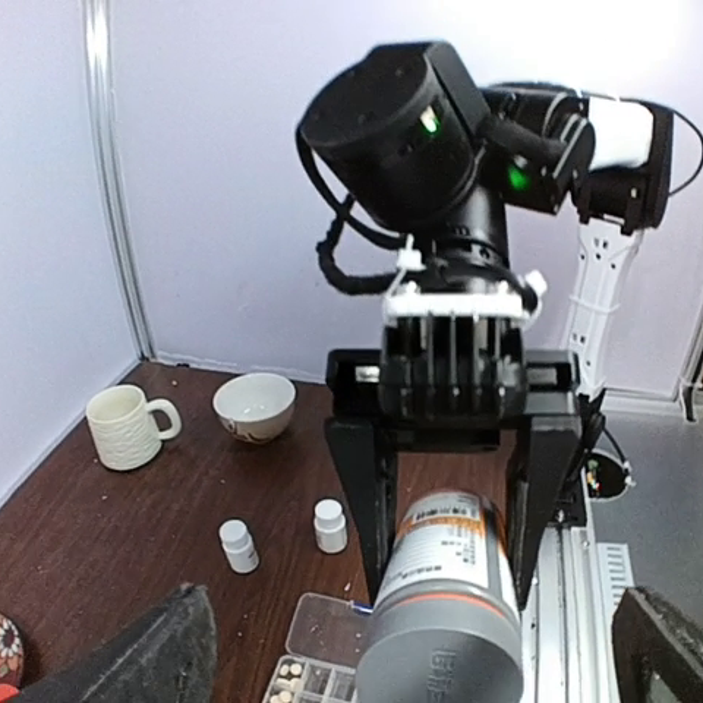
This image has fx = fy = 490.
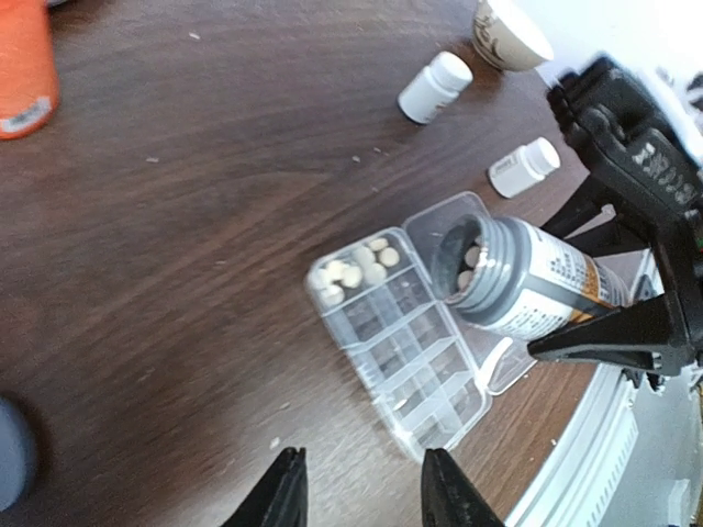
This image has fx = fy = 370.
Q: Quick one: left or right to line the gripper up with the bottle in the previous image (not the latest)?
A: left
